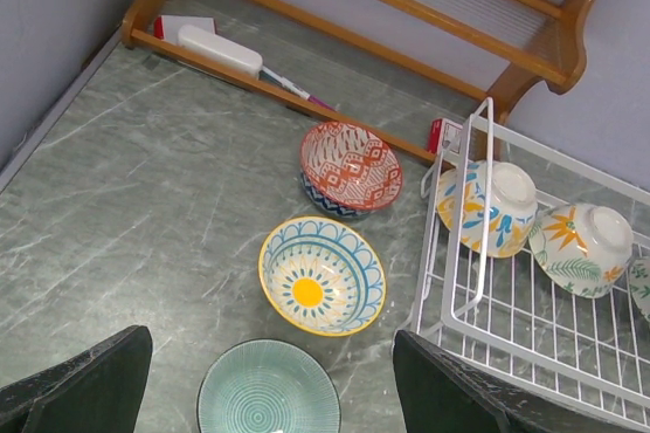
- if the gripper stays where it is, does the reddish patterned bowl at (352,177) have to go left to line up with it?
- Yes.
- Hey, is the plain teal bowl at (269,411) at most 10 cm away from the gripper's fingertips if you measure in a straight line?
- No.
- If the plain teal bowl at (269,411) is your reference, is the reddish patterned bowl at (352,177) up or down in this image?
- Up.
